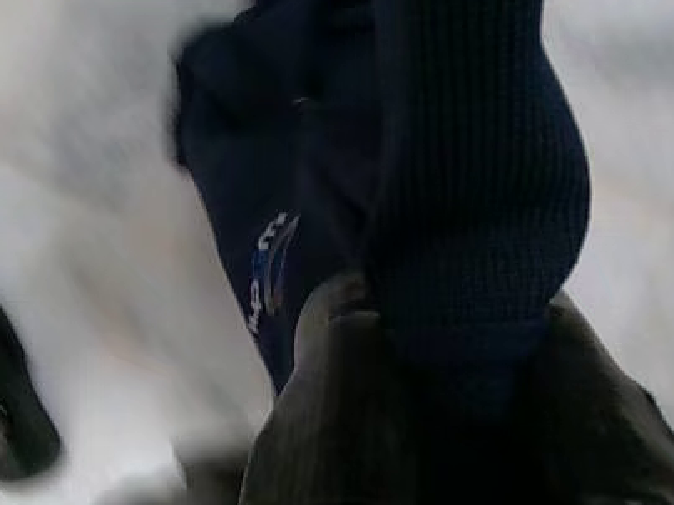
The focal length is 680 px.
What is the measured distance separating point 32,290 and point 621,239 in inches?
22.23

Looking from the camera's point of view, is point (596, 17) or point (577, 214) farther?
point (596, 17)

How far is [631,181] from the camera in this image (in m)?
0.649

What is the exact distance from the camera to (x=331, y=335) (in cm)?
6.6

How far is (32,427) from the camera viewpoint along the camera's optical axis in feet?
1.983

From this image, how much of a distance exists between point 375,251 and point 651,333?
66.6 cm

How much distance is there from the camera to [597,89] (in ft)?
2.116

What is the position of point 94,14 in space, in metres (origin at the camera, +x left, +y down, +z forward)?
(0.231, -0.228, 0.627)

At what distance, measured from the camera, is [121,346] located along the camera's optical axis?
63.4 centimetres

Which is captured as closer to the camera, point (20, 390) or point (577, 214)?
point (577, 214)

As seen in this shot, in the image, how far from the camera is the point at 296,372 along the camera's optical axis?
0.066 metres

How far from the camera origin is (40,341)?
636 mm

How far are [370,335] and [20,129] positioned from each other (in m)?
0.652

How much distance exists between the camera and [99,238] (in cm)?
63.1

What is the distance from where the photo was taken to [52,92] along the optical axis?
0.628 m

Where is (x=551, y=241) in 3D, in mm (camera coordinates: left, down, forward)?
(-20, -1, 64)

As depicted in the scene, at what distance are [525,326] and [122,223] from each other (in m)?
0.607

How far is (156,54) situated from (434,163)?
2.038ft

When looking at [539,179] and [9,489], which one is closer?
[539,179]

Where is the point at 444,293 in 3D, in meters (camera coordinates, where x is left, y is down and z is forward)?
(-0.010, 0.004, 0.065)
